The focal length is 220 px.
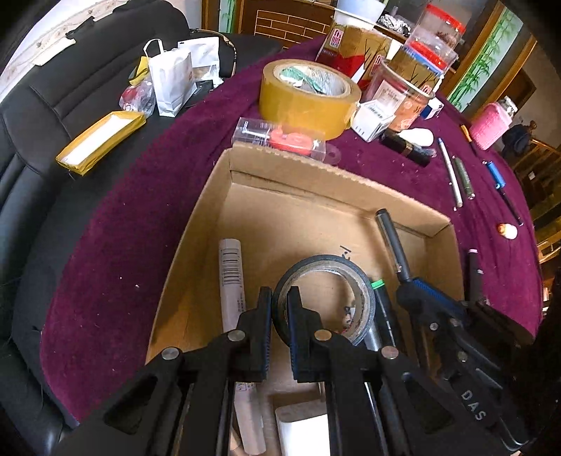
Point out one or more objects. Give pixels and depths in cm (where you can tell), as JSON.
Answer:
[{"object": "open cardboard box", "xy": [301, 175], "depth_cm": 15.0}, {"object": "white block", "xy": [301, 431]}, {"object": "big yellow tape roll", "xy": [309, 95], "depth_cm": 16.3}, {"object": "green-capped marker", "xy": [380, 301], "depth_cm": 13.4}, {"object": "white tube", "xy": [231, 276], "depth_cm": 12.4}, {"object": "black leather seat", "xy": [52, 116]}]

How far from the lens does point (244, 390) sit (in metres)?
0.098

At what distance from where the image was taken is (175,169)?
162 mm

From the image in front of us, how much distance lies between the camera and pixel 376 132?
21.4 cm

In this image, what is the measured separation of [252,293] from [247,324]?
49 millimetres

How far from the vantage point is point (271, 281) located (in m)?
0.142

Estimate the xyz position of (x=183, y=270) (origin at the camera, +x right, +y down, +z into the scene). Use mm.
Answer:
(-54, 20, 112)

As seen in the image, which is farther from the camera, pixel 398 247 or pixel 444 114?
pixel 444 114

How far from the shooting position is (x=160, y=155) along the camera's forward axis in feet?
0.544

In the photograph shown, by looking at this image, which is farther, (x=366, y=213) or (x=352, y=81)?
(x=352, y=81)

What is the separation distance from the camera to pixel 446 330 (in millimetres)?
86

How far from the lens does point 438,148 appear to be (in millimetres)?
266

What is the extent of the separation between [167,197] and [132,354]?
122 mm

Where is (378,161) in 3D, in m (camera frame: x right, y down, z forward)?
(0.112, -0.083, 0.215)

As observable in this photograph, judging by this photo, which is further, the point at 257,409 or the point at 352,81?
the point at 352,81

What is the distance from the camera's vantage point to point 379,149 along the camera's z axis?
0.224m

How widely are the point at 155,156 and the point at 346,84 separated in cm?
21.3

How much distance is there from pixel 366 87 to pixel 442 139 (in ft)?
0.620
